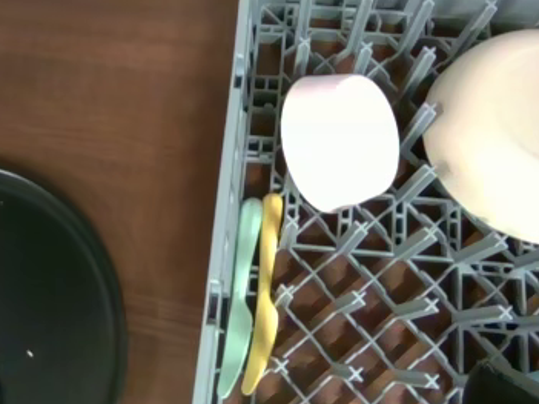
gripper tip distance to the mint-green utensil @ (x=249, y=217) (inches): 14.1
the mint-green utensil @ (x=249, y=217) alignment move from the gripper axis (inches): right 0.5, then down 5.1
